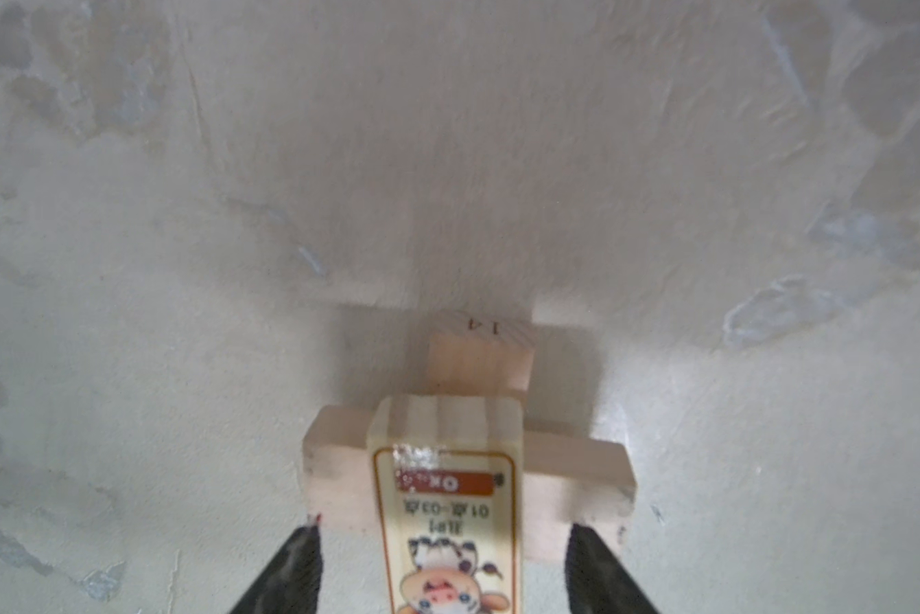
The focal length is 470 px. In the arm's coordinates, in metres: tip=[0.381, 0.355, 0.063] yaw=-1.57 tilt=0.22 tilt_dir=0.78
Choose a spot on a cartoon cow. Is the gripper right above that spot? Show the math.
Cartoon cow: pixel (445, 598)
Going straight down, the gripper lands at: (439, 560)
Error right in the picture ≈ 0.002 m
Error up in the picture ≈ -0.008 m
Picture right, in the arm's axes = (cos(yaw), sin(yaw)) = (cos(-1.57), sin(-1.57)) = (0.001, -1.000)
Picture up, in the arm's axes = (-sin(yaw), cos(yaw)) = (1.000, 0.001)
Move = error right × picture right + error up × picture up = 0.002 × (0.001, -1.000) + (-0.008) × (1.000, 0.001) = (-0.008, -0.002) m
Target = tip + move = (0.381, 0.355) + (-0.008, -0.002) = (0.373, 0.353) m
Distance to move = √((-0.008)² + (-0.002)²) = 0.008 m
Lined up (within 0.02 m)? 0.008 < 0.02, so yes
